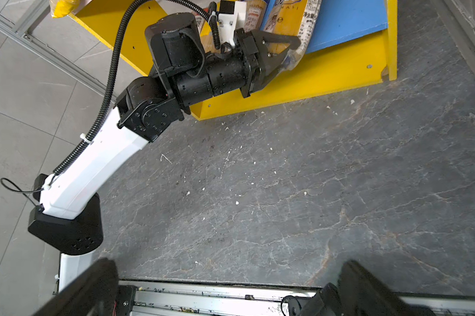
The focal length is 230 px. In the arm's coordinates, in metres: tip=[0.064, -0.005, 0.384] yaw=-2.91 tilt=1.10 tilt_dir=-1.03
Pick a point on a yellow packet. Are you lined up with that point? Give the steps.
Yellow packet: at (293, 14)
Spot straight below the gripper: (349, 281)
Error right in the image ≈ 0.033 m (measured parallel to the ground, though from here the point appears left of the landing spot)
Error up in the image ≈ 0.358 m
Image right, in the arm's axes = (cos(yaw), sin(yaw)) = (cos(-2.91), sin(-2.91)) = (-0.973, -0.230)
Image up, in the arm's axes = (-sin(yaw), cos(yaw)) = (0.230, -0.973)
Move = error right × image right + error up × image up = 0.033 × (-0.973, -0.230) + 0.358 × (0.230, -0.973) = (0.050, -0.356) m
Target = tip + move = (0.064, -0.005) + (0.050, -0.356) = (0.114, -0.361) m
Length of the move = √(0.050² + (-0.356)²) = 0.359 m
Lined up (within 0.02 m)? 0.359 ≥ 0.02, so no
